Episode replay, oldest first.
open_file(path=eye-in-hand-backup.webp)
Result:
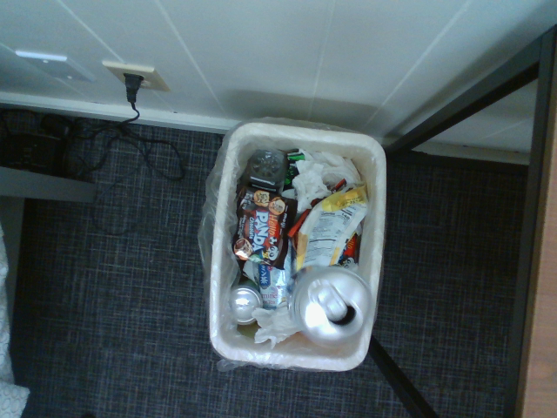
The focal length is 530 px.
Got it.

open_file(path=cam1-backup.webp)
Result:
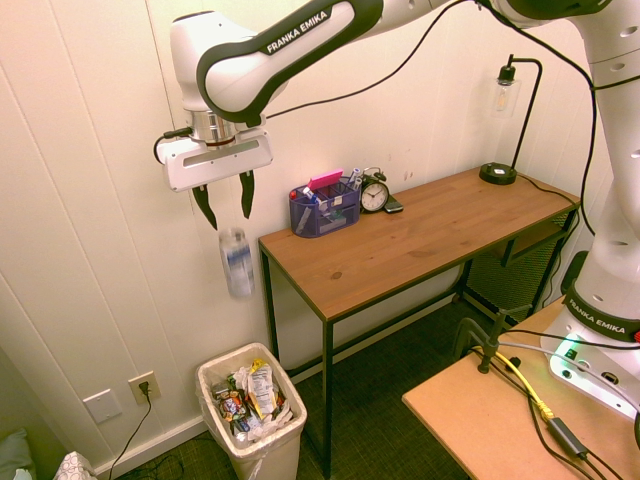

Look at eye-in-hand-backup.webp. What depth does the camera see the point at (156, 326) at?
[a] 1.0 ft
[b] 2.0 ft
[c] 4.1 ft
[c] 4.1 ft
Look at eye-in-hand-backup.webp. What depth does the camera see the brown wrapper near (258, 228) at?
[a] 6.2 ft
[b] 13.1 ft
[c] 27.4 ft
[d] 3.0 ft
[d] 3.0 ft
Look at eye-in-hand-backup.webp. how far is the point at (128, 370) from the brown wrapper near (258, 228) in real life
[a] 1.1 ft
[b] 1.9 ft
[b] 1.9 ft
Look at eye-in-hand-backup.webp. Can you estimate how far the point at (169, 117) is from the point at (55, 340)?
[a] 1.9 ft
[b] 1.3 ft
[a] 1.9 ft
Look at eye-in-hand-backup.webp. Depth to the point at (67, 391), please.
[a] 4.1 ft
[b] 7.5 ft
[a] 4.1 ft
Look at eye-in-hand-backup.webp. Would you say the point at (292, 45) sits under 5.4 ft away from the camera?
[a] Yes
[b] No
[a] Yes
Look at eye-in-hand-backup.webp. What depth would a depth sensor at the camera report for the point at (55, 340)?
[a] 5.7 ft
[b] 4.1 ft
[b] 4.1 ft
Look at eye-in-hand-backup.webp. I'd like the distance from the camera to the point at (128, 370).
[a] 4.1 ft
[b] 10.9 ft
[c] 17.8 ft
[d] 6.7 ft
[a] 4.1 ft
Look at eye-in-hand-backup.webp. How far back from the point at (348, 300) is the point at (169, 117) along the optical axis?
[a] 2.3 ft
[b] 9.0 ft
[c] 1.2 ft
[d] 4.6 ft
[c] 1.2 ft
